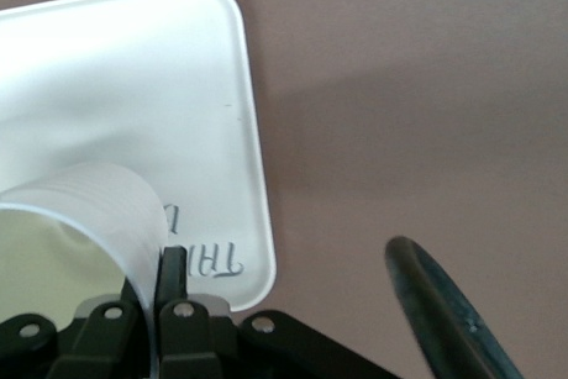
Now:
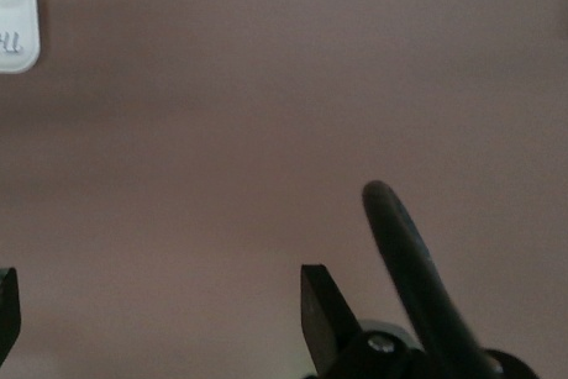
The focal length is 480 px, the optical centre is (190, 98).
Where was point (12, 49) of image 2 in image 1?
[229, 270]
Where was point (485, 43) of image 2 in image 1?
out of view
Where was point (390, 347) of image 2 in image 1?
on the gripper
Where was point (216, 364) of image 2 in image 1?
out of view
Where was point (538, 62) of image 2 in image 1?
out of view
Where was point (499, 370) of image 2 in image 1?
on the gripper
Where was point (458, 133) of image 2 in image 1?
out of view
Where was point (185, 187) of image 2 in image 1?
out of view
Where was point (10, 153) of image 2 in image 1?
out of view
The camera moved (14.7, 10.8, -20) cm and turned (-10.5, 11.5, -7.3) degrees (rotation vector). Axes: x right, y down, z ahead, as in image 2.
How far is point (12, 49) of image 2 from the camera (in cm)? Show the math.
In image 1: (229, 270)
Lens distortion: small
Corrected for the turn = (229, 270) rotated by (10.5, -11.5, 7.3) degrees = (117, 174)
Disparity in y = 174 - 49 = 125 px
Pixels from centre = 174 - 98 = 76 px
Depth = (focal length · move down - pixels from centre · move ahead) / disparity = (480 · 10.8 - 76 · (-20)) / 125 = (5184 - (-1520)) / 125 = 6704 / 125 = 53.6 cm
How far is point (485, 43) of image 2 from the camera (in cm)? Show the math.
In image 1: out of view, so can't triangulate
Estimated depth ≈ 51.7 cm
